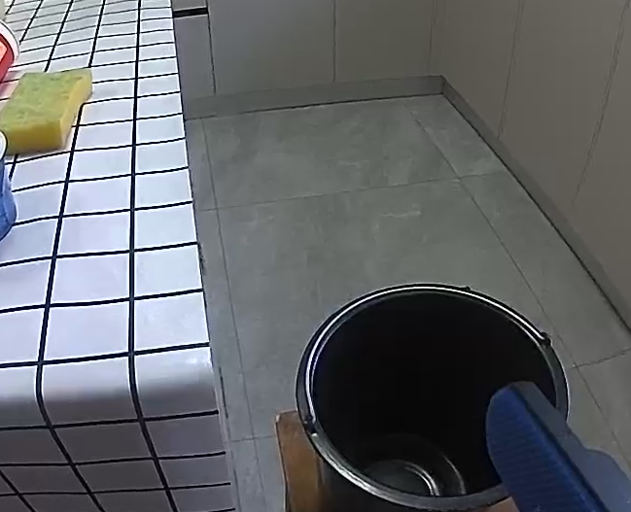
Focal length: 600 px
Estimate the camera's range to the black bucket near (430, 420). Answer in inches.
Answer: roughly 26.4 in
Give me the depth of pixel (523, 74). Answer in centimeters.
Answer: roughly 162.8 cm
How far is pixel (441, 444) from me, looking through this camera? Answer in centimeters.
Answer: roughly 67.2 cm
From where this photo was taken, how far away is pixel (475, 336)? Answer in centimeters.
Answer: roughly 58.9 cm
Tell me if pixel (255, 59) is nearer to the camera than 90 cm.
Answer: no
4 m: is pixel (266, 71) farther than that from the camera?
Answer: no
